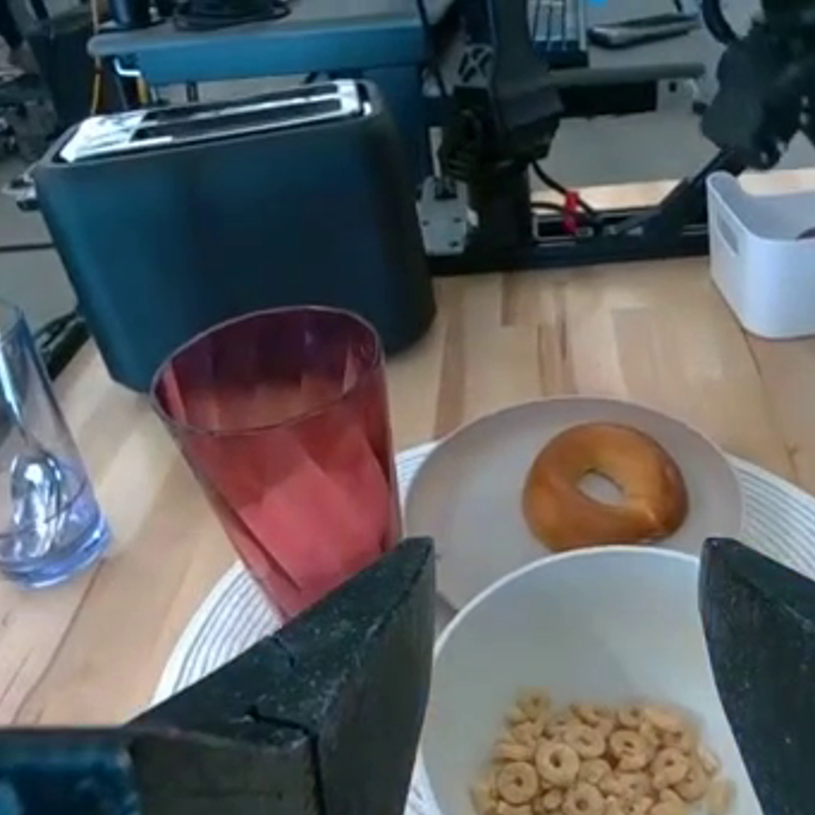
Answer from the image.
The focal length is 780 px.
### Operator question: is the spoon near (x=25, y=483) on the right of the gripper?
No

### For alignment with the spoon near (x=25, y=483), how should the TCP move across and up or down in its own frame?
Move the gripper 0.263 metres left and 0.108 metres down.

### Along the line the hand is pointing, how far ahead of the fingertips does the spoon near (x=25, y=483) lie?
0.277 metres or so.

